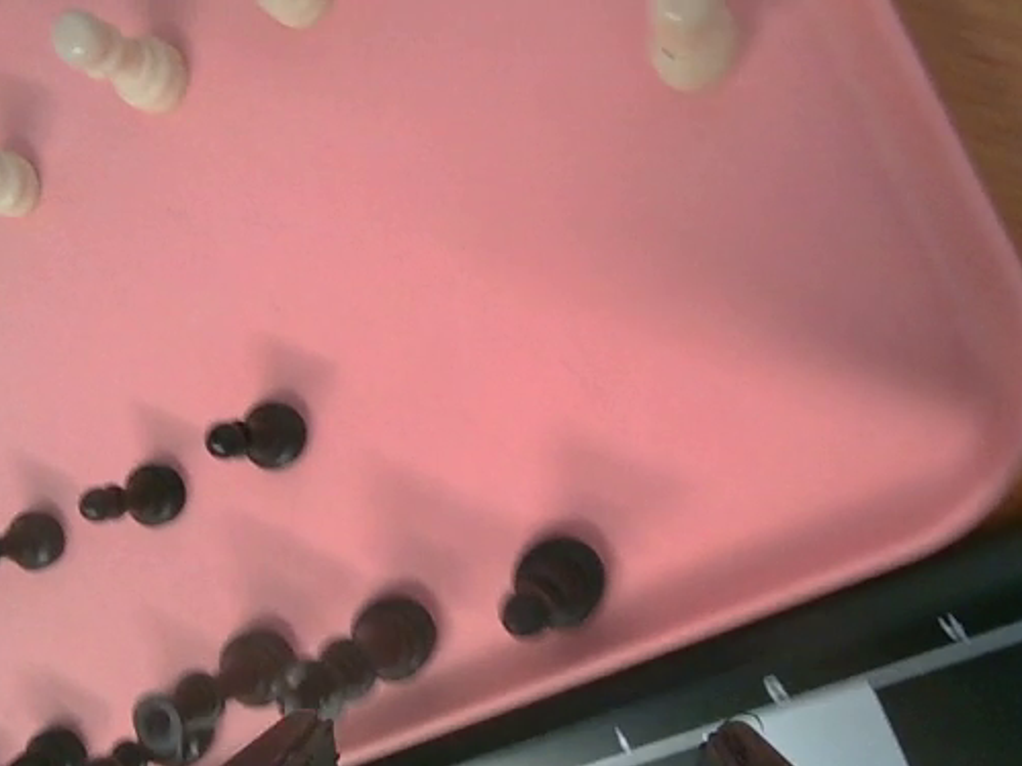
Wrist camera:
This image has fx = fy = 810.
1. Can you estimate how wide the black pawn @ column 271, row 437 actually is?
approx. 0.5 inches
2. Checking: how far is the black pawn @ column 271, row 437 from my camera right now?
approx. 7.0 inches
